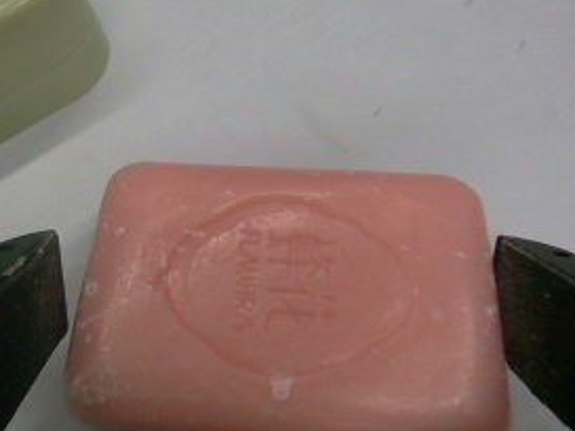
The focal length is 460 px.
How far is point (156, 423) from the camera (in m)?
0.077
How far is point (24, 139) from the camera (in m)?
0.132
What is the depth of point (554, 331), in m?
0.072
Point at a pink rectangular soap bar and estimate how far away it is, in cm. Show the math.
Location: (287, 324)
Endpoints: (80, 300), (499, 320)
Apparent size = √((499 - 80)² + (320 - 300)²) = 419 px
Actual size ≈ 6.8 cm
Depth = focal length · actual size / apparent size = 460 · 6.8 / 419 = 7.5 cm
